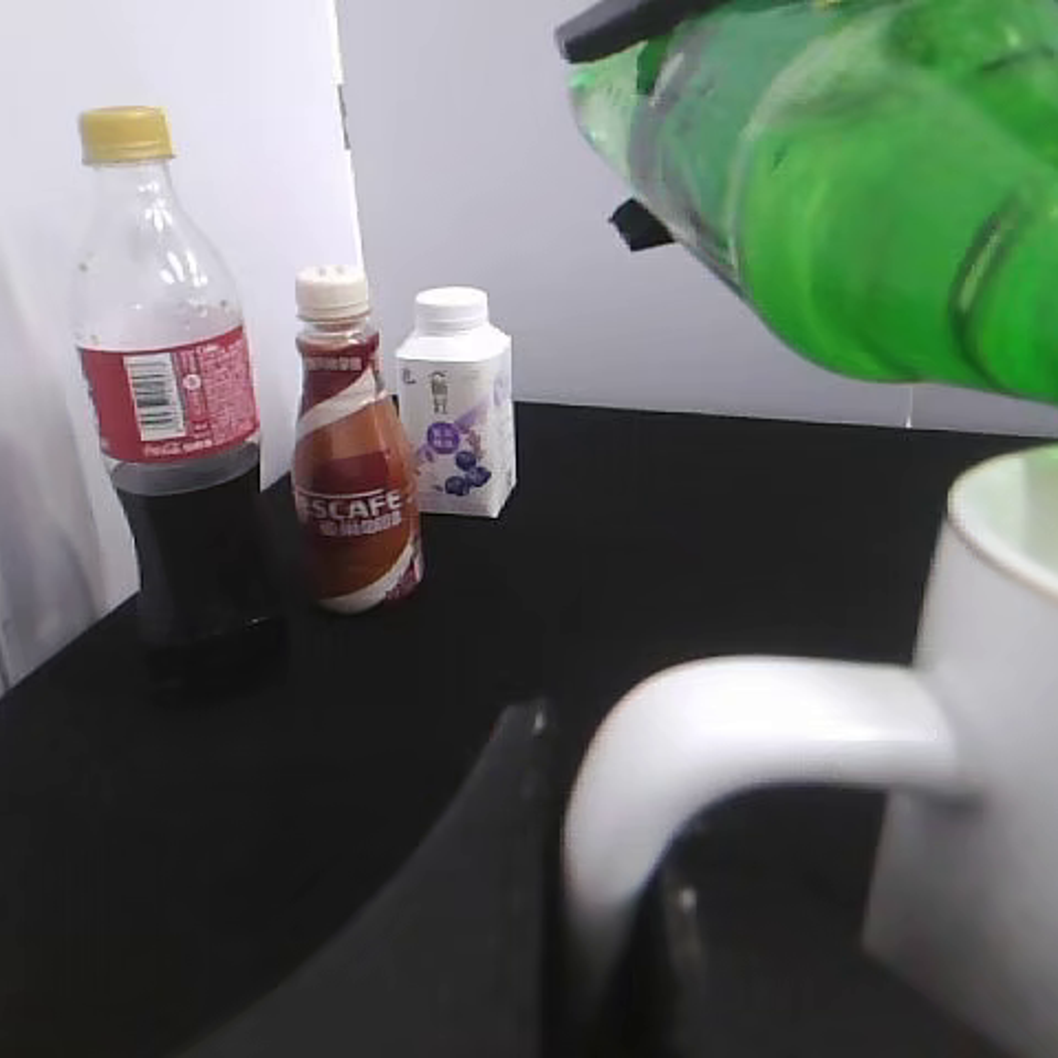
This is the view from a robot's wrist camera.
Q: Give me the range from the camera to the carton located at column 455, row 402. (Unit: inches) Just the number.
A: 24.6
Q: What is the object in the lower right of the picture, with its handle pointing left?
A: It is a white mug.
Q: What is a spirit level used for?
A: A spirit level is used to check whether a surface is perfectly horizontal or vertical.
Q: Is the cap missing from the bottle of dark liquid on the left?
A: No, it's on.
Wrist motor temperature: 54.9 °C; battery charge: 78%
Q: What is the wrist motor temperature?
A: The wrist motor temperature is 54.9 °C.
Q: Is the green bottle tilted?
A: Yes, the green bottle is tipped over at an angle.
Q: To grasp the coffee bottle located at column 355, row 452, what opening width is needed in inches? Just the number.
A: 2.0
